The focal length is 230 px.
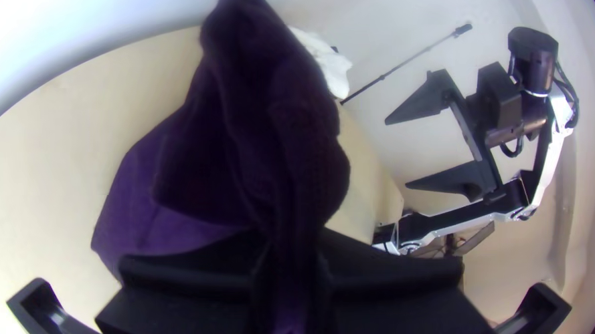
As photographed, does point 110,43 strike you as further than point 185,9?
No

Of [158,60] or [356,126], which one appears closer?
[158,60]

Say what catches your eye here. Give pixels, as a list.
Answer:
- t-shirt (272, 115)

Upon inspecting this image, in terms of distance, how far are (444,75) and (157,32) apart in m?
0.589

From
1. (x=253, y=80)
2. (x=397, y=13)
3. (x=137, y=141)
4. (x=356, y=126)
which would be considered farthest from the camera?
(x=397, y=13)

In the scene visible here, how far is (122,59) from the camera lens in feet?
0.877

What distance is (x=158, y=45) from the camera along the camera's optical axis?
32.4 cm

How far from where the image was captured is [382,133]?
132.5cm

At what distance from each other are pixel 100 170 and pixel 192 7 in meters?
0.465

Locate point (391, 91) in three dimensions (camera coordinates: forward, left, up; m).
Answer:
(1.149, -0.522, 0.416)

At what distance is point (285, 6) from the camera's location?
0.818 metres

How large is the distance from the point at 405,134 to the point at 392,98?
0.237 m

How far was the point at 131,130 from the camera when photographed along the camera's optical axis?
0.257 metres

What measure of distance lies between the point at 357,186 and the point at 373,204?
7.8cm

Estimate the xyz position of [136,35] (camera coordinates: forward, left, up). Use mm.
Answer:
(365, 361, 300)

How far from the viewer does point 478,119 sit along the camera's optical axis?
0.578ft

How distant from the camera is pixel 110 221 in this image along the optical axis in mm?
199

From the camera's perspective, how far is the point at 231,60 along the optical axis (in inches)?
4.51
